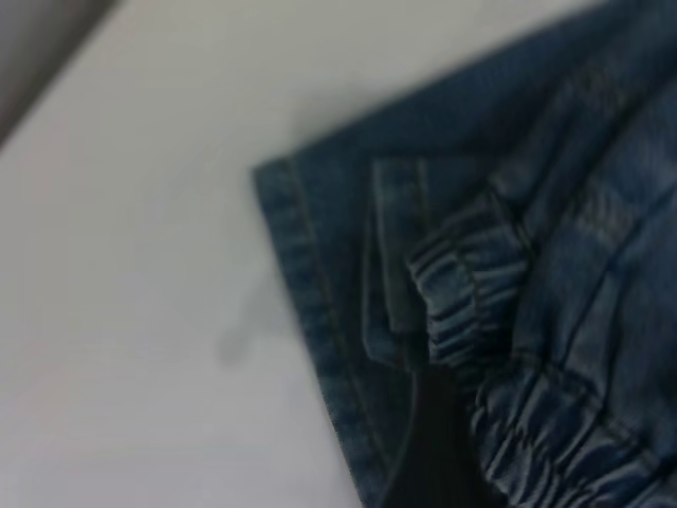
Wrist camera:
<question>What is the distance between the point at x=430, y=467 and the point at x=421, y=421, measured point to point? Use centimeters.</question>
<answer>1.3 cm</answer>
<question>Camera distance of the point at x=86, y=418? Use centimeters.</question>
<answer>30.1 cm</answer>
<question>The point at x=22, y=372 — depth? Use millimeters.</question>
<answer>302 mm</answer>
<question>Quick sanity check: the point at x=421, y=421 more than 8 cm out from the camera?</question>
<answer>yes</answer>
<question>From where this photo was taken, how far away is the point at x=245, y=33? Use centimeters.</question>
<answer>29.0 cm</answer>
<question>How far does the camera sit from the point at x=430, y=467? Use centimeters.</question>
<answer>9.0 cm</answer>
